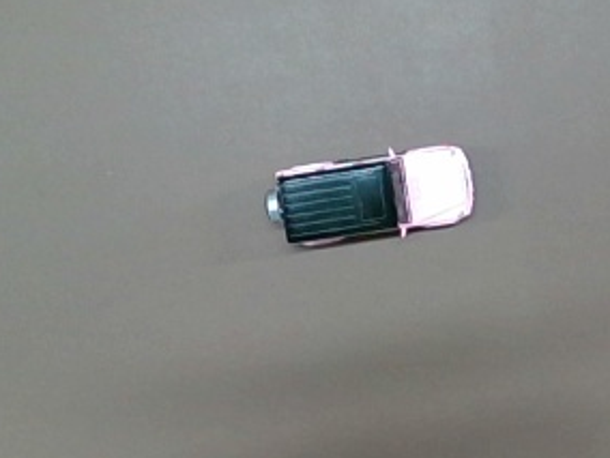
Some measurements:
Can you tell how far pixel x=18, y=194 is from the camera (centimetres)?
59.4 cm
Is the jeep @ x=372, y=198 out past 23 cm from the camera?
Yes
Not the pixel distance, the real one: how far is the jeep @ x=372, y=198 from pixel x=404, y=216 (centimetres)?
2.4 cm
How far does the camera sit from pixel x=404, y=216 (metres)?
0.534 m
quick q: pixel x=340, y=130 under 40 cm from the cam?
No
